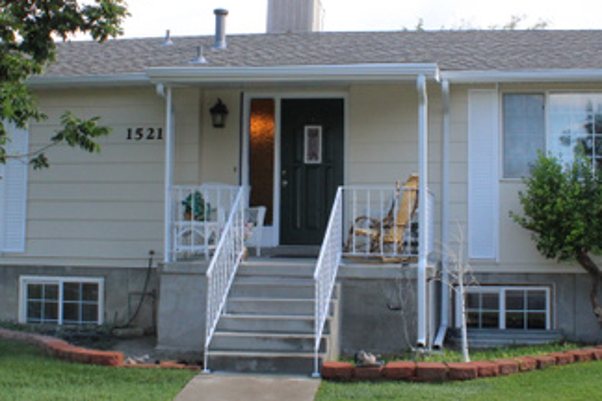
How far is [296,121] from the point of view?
453 inches

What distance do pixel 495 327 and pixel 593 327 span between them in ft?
3.66

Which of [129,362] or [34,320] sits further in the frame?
[34,320]

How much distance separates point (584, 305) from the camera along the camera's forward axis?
1068cm

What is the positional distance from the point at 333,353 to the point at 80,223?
413 centimetres

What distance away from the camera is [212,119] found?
11.5 m

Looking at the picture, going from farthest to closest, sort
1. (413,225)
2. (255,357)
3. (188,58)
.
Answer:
(188,58)
(413,225)
(255,357)

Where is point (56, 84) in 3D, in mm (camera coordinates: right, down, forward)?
(-3047, -1450, 11397)

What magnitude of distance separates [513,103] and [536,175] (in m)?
1.09

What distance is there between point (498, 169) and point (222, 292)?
12.2 feet

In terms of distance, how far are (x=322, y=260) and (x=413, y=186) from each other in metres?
1.97

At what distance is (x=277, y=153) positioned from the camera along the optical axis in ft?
37.6

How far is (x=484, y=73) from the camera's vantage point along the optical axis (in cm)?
1045

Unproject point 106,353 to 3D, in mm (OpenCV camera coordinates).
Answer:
(-1849, 1457, 8799)

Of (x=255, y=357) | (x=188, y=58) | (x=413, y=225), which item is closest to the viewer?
(x=255, y=357)

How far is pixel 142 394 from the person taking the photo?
7430mm

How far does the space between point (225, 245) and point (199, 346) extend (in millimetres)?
1072

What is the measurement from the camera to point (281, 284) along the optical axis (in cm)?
963

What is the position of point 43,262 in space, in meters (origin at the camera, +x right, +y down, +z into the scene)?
(-3.25, 0.78, 11.64)

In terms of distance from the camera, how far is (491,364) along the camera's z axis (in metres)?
8.35

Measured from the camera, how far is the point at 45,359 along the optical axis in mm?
9031

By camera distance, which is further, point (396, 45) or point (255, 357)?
point (396, 45)
